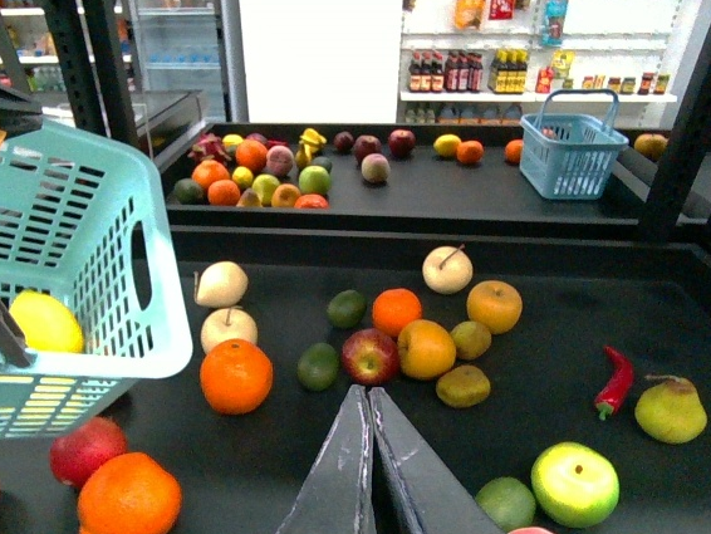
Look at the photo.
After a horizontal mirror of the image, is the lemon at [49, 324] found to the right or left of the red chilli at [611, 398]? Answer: right
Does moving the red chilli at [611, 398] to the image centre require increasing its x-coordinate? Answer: no
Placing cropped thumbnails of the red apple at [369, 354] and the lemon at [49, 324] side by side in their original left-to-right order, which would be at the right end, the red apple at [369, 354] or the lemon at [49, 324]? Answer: the red apple
